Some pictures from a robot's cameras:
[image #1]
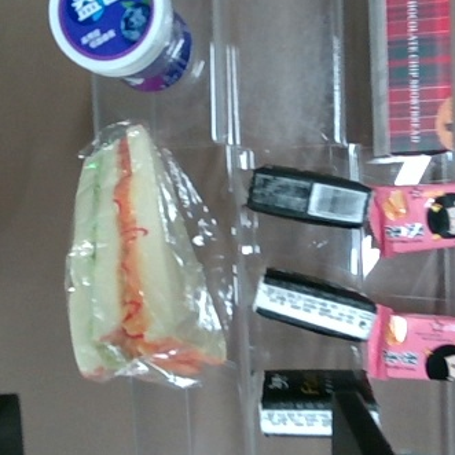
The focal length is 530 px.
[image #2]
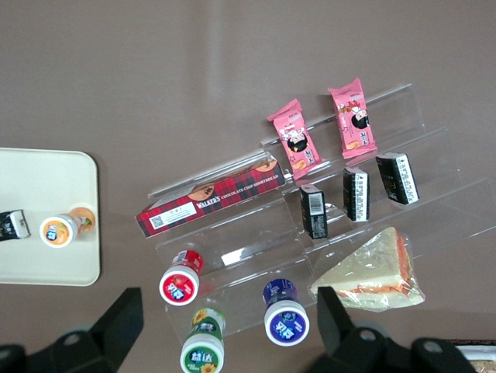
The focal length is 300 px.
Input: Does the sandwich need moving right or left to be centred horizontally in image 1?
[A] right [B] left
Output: [A] right
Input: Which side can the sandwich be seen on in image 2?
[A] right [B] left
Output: [A] right
